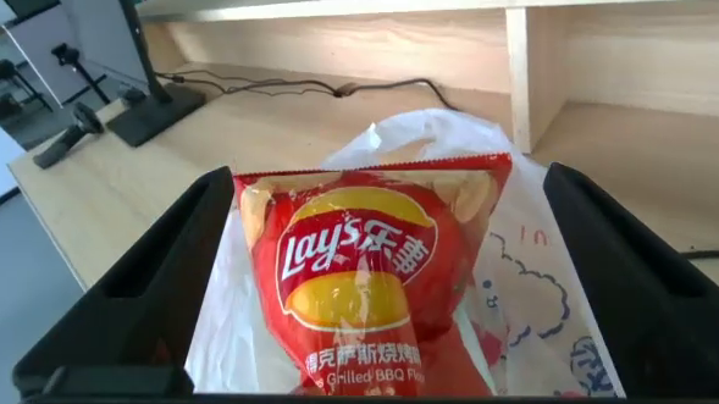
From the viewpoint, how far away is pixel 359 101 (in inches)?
25.23

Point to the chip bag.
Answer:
(364, 280)

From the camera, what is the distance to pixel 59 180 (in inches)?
29.53

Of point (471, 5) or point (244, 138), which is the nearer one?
point (471, 5)

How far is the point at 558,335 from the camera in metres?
0.264

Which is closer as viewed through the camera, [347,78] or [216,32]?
[347,78]

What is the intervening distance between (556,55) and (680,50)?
0.103 meters

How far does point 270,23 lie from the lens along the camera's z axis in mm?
766

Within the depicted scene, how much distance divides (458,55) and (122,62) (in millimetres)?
573

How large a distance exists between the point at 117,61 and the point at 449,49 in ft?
1.935

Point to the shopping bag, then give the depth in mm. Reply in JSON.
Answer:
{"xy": [535, 269], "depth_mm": 290}

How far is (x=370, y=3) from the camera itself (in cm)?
39.2

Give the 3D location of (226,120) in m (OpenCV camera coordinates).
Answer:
(-0.244, -0.151, 0.732)

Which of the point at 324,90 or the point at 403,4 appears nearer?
the point at 403,4

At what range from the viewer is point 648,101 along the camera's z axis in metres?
0.400

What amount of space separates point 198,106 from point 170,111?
0.056 metres

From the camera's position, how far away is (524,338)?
26.9cm

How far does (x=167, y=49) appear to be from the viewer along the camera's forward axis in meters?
1.052

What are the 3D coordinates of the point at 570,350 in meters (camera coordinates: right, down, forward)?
(0.136, 0.096, 0.257)
